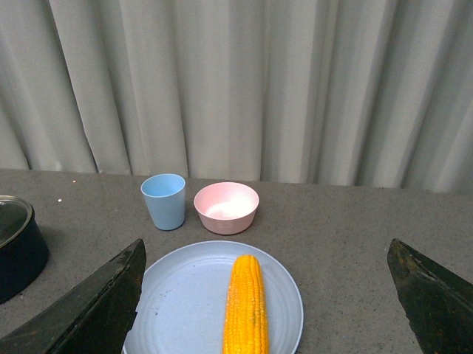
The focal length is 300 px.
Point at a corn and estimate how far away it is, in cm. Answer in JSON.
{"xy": [246, 309], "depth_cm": 34.2}
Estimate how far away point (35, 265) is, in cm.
44.7
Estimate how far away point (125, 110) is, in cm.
64.6
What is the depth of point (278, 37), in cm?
55.5
